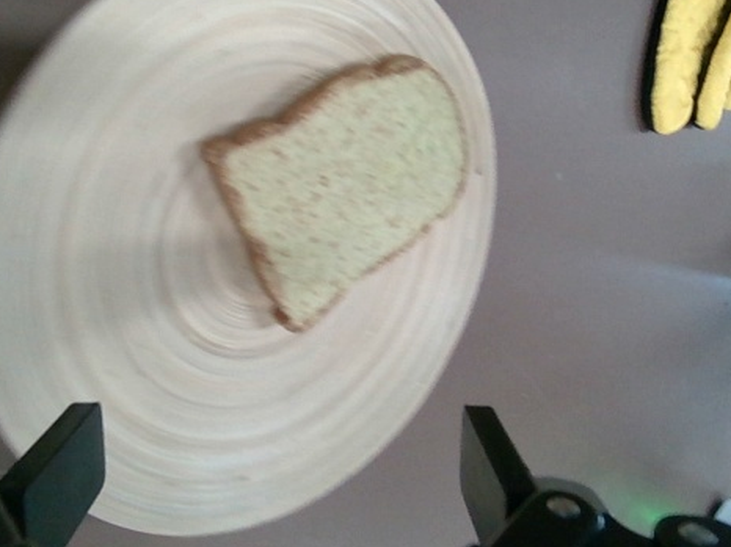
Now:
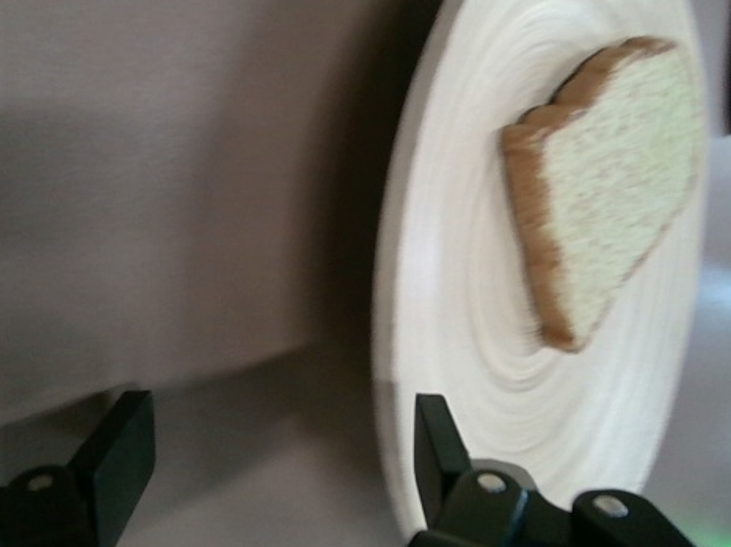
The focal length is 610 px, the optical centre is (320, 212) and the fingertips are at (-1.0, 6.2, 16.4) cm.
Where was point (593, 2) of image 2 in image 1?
[324, 26]
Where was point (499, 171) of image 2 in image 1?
[205, 175]
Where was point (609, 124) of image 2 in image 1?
[326, 138]
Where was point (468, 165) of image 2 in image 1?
[148, 171]
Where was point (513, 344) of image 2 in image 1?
[234, 318]
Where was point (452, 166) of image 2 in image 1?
[116, 175]
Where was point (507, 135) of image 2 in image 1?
[203, 146]
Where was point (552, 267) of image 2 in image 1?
[260, 258]
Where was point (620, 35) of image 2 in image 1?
[374, 52]
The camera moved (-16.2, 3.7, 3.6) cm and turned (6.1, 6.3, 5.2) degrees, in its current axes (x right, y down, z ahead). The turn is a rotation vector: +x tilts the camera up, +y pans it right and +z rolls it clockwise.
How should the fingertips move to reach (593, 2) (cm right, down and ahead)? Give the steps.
In image 1: (324, 26)
Lens distortion: small
Without the rotation = (324, 26) rotated by (-6.1, -6.3, -5.2) degrees = (244, 97)
Disparity in x = 244 - 593 = -349 px
Pixels from centre = 244 - 320 = -76 px
Depth = (focal length · move right - pixels from centre · move ahead) / disparity = (610 · (-16.2) - (-76) · 3.6) / (-349) = (-9882 - (-273.6)) / (-349) = -9608.4 / (-349) = 27.5 cm
Right of the camera ≈ 12.4 cm
Down from the camera ≈ -9.6 cm
From the fingertips = (right, down, depth) - fingertips = (12.4, -9.6, 27.5) - (-1.0, 6.2, 16.4) = (13.4, -15.8, 11.1) cm
Between the fingers? no
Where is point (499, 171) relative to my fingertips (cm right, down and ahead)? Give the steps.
In image 1: (205, 175)
Lens distortion: small
Without the rotation = (205, 175) rotated by (-6.1, -6.3, -5.2) degrees = (134, 254)
Disparity in x = 134 - 499 = -365 px
Pixels from centre = 134 - 320 = -186 px
Depth = (focal length · move right - pixels from centre · move ahead) / disparity = (610 · (-16.2) - (-186) · 3.6) / (-365) = (-9882 - (-669.6)) / (-365) = -9212.4 / (-365) = 25.2 cm
Right of the camera = (x - centre x) · depth / focal length = (499 - 320) · 25.2 / 610 = 7.4 cm
Down from the camera = (y - centre y) · depth / focal length = (171 - 212) · 25.2 / 610 = -1.7 cm
From the fingertips = (right, down, depth) - fingertips = (7.4, -1.7, 25.2) - (-1.0, 6.2, 16.4) = (8.4, -7.9, 8.8) cm
Between the fingers? no
